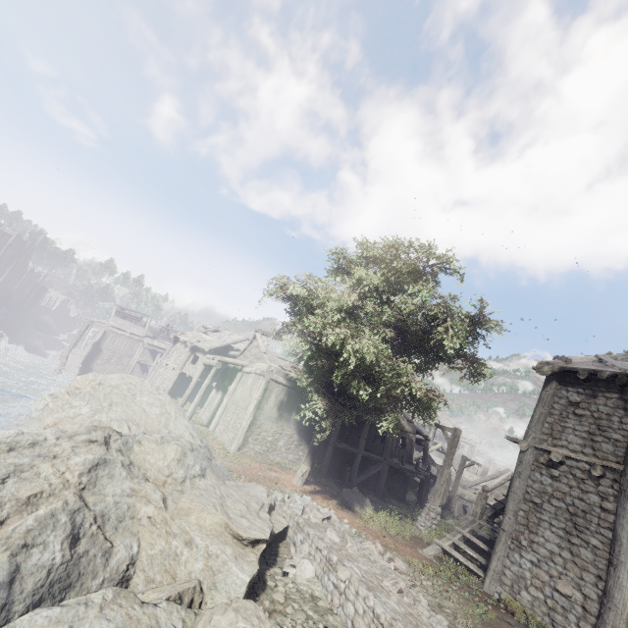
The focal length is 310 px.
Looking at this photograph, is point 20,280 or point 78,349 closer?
point 78,349

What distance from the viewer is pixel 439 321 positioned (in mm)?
12906

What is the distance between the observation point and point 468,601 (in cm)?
885

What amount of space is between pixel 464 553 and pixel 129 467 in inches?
508

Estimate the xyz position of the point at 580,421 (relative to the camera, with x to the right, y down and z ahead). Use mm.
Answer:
(8650, 3489, 10195)

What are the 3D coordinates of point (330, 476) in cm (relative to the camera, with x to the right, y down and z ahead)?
(111, 1110, 2145)

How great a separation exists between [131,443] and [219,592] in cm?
542

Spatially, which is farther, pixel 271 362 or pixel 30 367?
pixel 30 367

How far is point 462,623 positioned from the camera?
25.4 feet

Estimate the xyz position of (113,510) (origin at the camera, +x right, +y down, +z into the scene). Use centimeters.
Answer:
(-457, 448, 715)

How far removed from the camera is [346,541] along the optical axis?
9094 mm

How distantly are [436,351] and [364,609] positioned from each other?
11146 mm

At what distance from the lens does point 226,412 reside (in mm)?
23016

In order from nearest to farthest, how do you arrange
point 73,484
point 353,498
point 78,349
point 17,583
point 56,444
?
point 17,583 → point 73,484 → point 56,444 → point 353,498 → point 78,349

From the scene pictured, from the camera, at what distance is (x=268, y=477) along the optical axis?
15.9m

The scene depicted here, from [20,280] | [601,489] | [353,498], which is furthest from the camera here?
[20,280]

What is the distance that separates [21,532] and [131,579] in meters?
2.59

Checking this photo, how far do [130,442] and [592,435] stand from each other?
1424cm

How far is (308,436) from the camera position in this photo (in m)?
21.7

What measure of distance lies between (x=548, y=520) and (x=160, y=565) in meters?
10.7

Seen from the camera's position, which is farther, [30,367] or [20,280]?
[20,280]

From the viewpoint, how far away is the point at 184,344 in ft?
108

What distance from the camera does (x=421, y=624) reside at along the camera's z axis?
655cm
